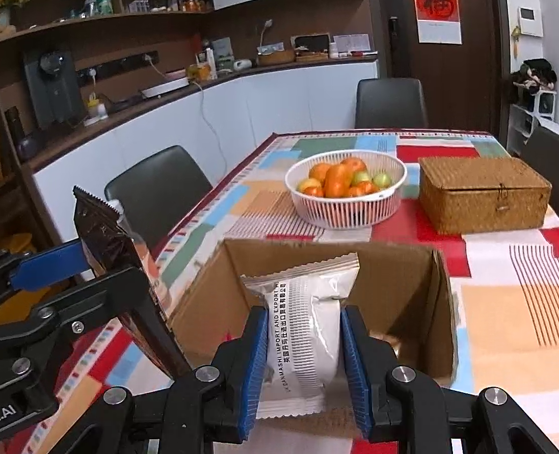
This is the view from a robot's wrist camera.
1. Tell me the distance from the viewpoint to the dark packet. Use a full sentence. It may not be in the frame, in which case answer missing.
The camera sees the dark packet at a depth of 0.128 metres.
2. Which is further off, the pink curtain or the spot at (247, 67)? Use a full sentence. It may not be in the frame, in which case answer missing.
missing
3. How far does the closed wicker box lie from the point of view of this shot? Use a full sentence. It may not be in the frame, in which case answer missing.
The image puts the closed wicker box at a depth of 0.458 metres.
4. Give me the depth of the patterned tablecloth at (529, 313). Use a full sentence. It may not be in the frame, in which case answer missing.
Looking through the camera, the patterned tablecloth at (529, 313) is about 0.325 metres away.
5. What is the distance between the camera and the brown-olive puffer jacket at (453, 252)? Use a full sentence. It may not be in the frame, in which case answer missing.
missing
